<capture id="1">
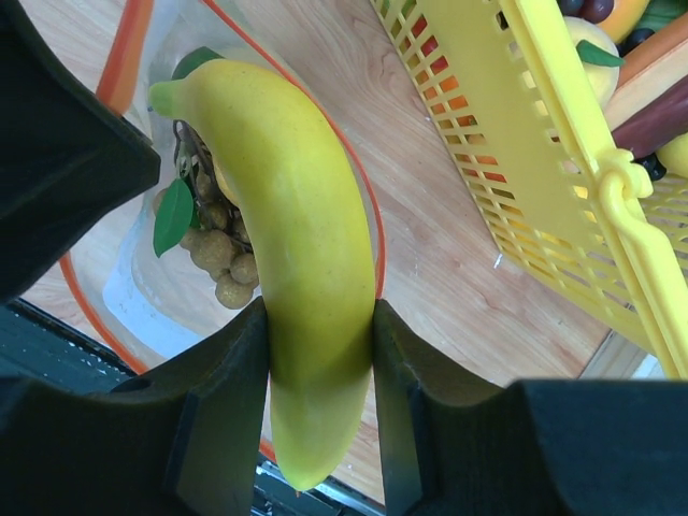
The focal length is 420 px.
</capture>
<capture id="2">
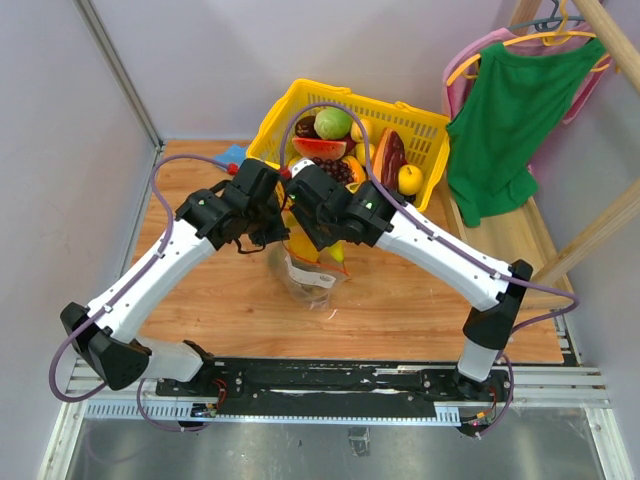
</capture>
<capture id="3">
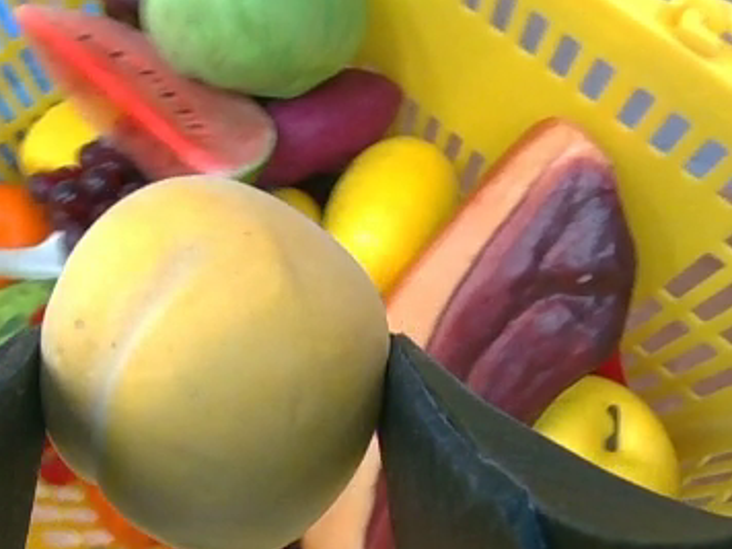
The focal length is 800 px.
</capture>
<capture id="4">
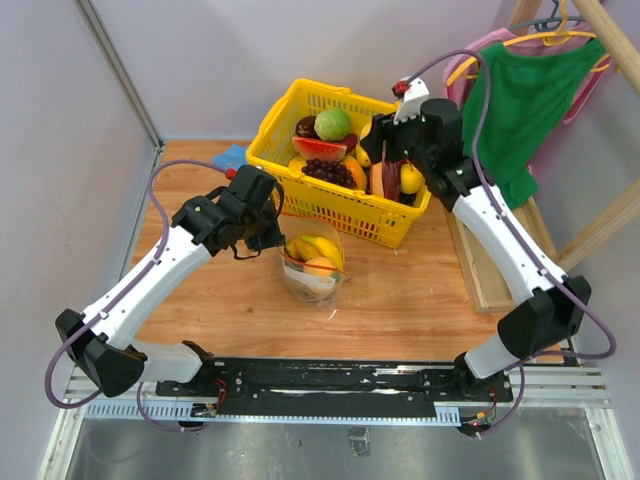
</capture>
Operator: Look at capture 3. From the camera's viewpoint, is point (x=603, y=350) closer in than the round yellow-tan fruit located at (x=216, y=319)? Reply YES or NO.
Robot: NO
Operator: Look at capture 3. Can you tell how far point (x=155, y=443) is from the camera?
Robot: 11.6 cm
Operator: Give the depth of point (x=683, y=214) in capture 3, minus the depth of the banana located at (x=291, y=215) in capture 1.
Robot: 22.4 cm
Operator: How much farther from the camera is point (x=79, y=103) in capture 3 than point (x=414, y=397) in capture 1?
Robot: 33.0 cm
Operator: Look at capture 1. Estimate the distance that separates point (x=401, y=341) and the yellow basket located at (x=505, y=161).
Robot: 22.2 cm
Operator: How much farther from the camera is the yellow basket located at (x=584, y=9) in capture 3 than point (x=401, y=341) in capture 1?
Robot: 19.8 cm
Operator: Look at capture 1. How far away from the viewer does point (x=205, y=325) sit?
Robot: 39.0 cm
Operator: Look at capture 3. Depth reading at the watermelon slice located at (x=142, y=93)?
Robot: 34.3 cm
